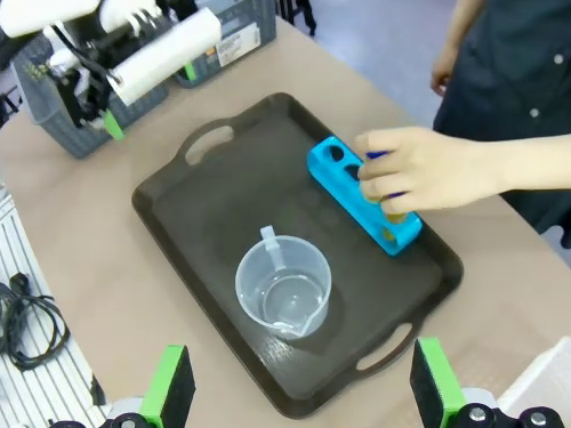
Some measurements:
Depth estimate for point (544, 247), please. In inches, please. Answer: The depth is 19.8 inches.
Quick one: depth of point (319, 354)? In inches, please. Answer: Looks like 18.8 inches.
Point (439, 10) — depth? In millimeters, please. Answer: Roughly 2046 millimeters from the viewpoint.
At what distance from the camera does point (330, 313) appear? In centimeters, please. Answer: I'd say 49.7 centimeters.
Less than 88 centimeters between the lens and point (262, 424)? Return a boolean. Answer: True
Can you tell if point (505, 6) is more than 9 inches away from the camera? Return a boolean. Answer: True
